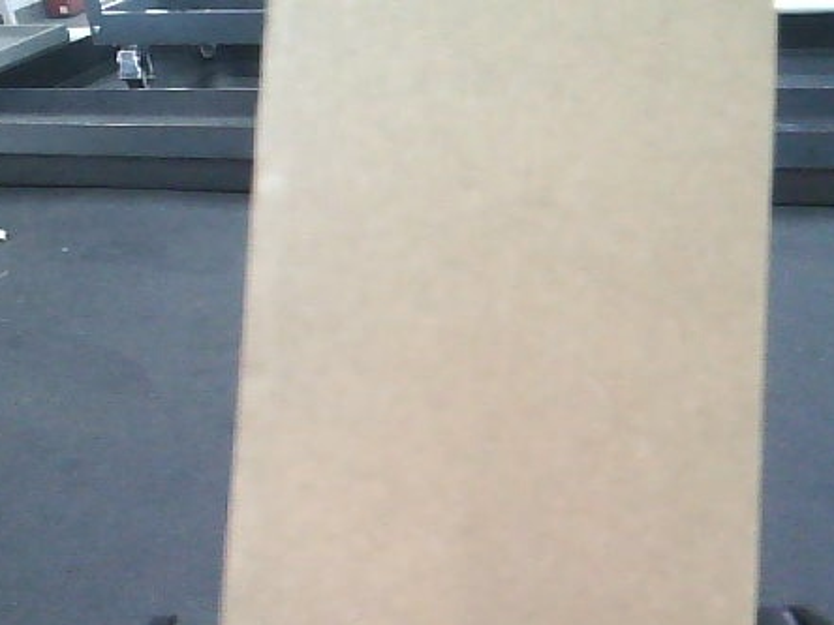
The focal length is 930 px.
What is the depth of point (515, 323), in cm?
8.8
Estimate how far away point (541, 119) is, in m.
0.090
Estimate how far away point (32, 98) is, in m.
1.251
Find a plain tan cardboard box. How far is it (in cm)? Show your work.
Position in the image: (496, 430)
Edge pixels: (236, 441), (759, 459)
Span in the image = √((759 - 236)² + (459 - 441)²) = 523 px
Real span ≈ 5.0 cm
Distance from the camera = focal length · real span / span in the image = 930 · 5.0 / 523 = 8.9 cm
